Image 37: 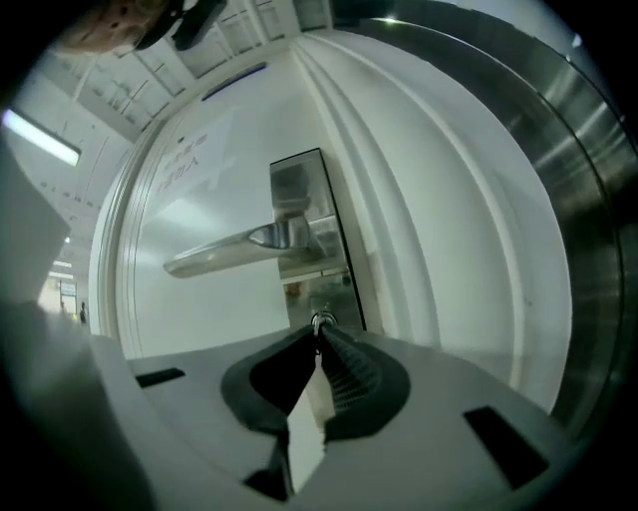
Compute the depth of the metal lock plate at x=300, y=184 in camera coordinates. about 15.6 centimeters
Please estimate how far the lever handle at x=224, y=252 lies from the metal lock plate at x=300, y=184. about 10.8 centimeters
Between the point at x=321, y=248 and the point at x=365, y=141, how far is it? about 11.6 centimeters
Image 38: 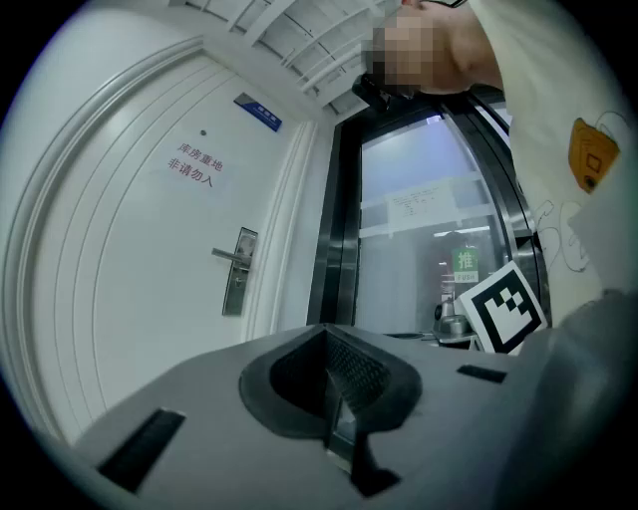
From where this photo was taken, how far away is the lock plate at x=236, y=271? about 49.9 centimeters
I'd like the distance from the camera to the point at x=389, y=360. about 6.2 centimeters
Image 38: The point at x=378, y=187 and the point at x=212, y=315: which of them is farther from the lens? the point at x=378, y=187
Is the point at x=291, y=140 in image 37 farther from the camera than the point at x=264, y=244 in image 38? no
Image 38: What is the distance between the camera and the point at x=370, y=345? about 7.7 centimeters
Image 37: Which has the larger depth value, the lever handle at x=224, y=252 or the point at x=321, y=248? the point at x=321, y=248
